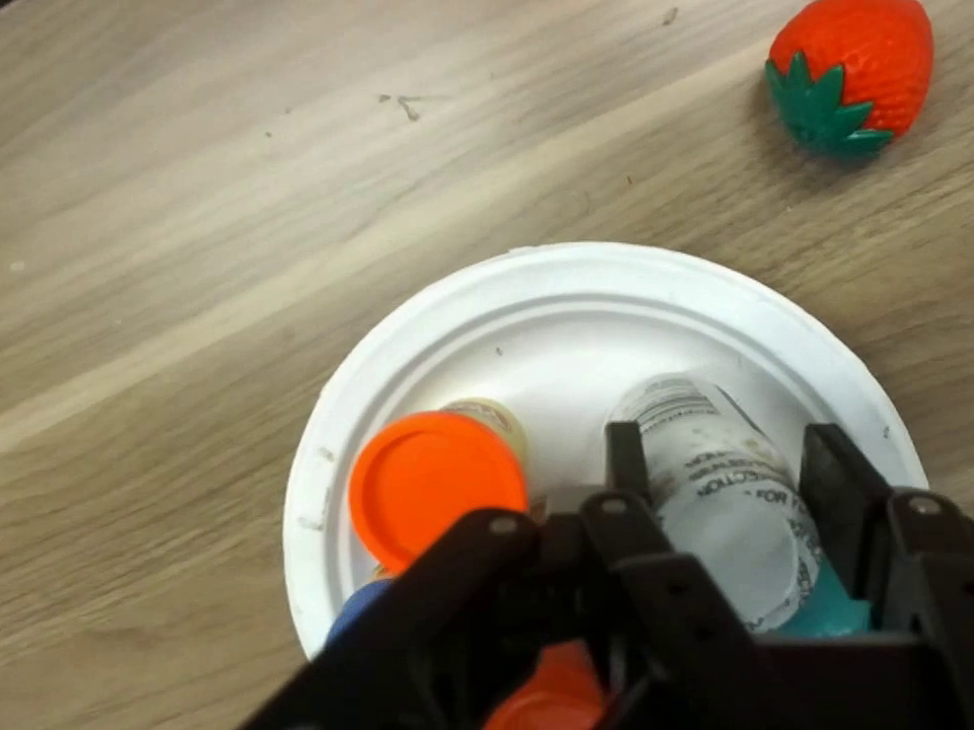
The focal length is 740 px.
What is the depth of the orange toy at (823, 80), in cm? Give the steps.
Real size ≈ 4.3 cm
Edges: (765, 80), (929, 80)
Size in the image = 929 - 765 = 164 px
Depth = focal length * real size / size in the image = 740 * 4.3 / 164 = 19.4 cm
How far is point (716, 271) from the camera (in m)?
0.228
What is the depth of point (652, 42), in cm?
23.7
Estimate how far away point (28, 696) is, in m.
0.297
